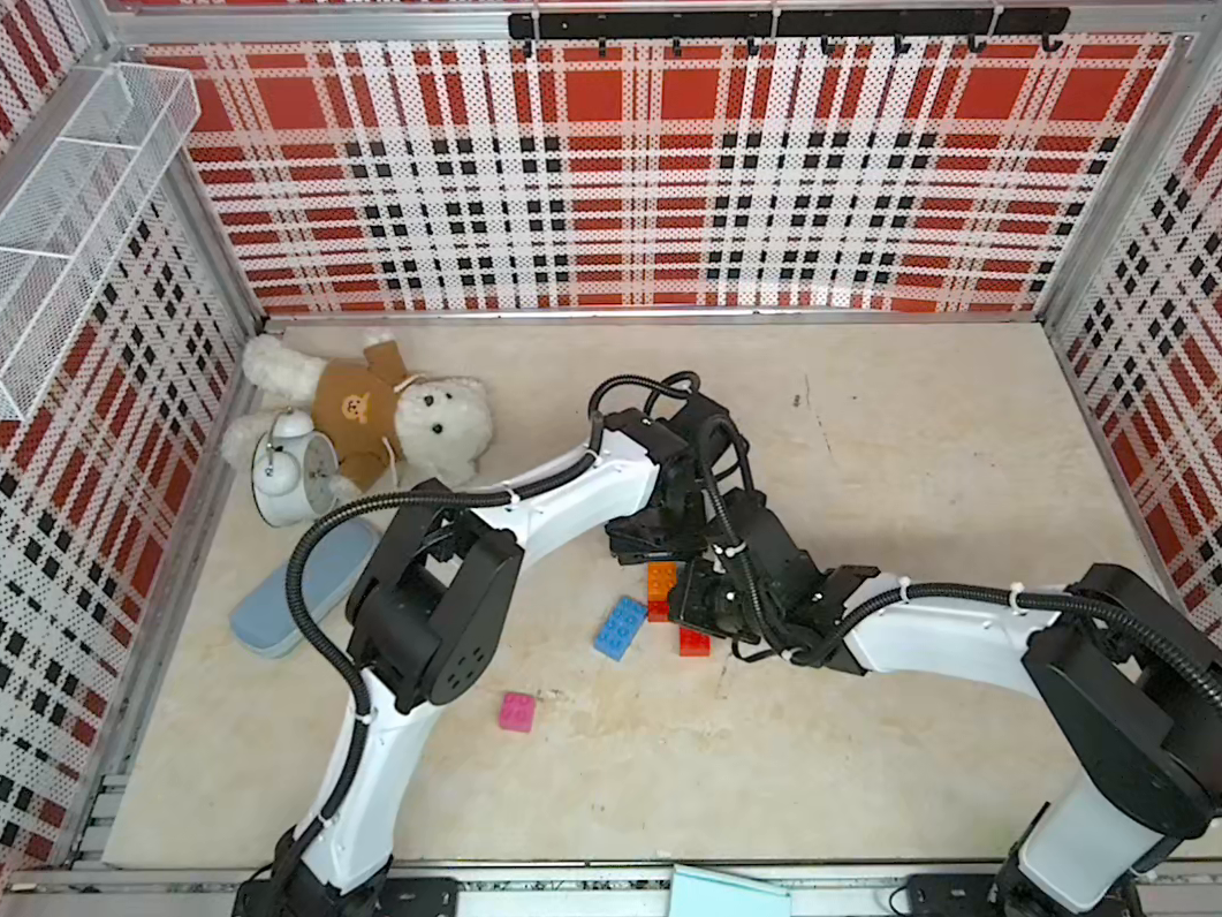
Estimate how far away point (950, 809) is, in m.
0.82
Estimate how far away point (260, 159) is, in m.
1.07
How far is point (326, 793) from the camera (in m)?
0.62
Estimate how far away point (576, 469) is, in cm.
63.3
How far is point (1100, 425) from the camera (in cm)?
115.9
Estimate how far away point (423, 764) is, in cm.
84.6
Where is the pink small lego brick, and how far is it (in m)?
(516, 709), 0.862 m
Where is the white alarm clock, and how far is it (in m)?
(294, 476), 0.927 m
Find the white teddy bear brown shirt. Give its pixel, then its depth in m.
(386, 425), 1.027 m
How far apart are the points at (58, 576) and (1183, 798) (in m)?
0.95
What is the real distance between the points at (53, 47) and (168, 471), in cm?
49.1
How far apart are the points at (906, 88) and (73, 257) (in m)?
0.89
